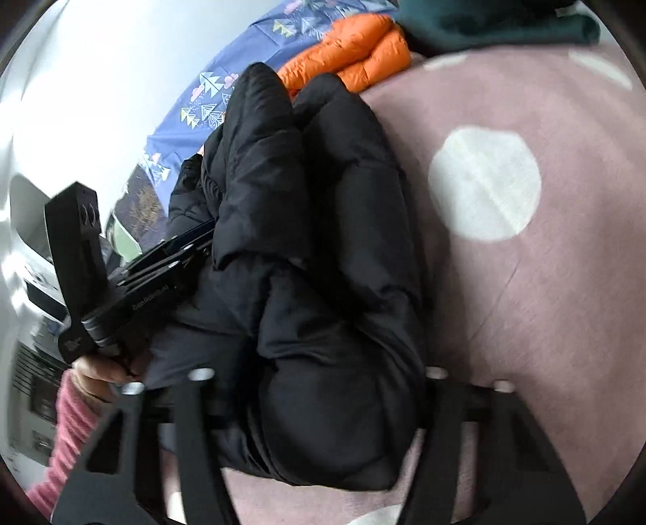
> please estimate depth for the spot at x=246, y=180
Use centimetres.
Estimated at 9.0 centimetres.
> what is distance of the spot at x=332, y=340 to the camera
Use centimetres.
8.1 centimetres from the camera.
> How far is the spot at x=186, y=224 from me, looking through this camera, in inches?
Roughly 9.1 inches.
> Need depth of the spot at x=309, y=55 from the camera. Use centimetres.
23.2 centimetres.
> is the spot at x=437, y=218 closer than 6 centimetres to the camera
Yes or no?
no
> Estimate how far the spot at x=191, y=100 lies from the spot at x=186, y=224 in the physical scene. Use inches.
My estimate is 43.4 inches.
